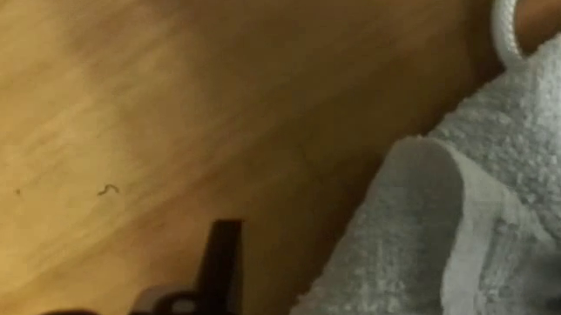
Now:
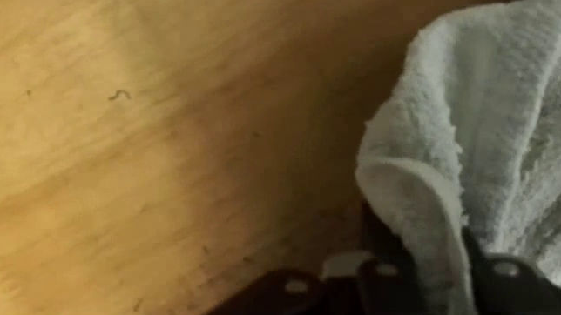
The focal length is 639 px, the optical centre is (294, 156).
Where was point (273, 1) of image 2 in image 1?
[255, 91]
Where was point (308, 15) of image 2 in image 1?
[290, 102]
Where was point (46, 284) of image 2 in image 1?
out of view
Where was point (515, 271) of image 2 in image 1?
on the gripper
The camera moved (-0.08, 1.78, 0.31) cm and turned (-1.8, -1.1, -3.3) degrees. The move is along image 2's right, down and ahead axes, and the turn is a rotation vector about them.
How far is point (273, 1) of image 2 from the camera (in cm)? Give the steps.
In image 1: (255, 91)
Lens distortion: small
Corrected for the turn = (255, 91) rotated by (1.8, 1.1, 3.3) degrees = (272, 69)
Parallax in y = 69 - 1 = 68 px
Pixels from centre = 69 - 156 = -87 px
Depth = (focal length * move down - pixels from centre * move ahead) / parallax = (639 * 1.78 - (-87) * 0.31) / 68 = (1137.42 - (-26.97)) / 68 = 1164.39 / 68 = 17.1 cm
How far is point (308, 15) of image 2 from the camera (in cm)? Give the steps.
In image 1: (290, 102)
Lens distortion: small
Corrected for the turn = (290, 102) rotated by (1.8, 1.1, 3.3) degrees = (306, 82)
Parallax in y = 82 - 15 = 67 px
Pixels from centre = 82 - 156 = -74 px
Depth = (focal length * move down - pixels from centre * move ahead) / parallax = (639 * 1.78 - (-74) * 0.31) / 67 = (1137.42 - (-22.94)) / 67 = 1160.36 / 67 = 17.3 cm
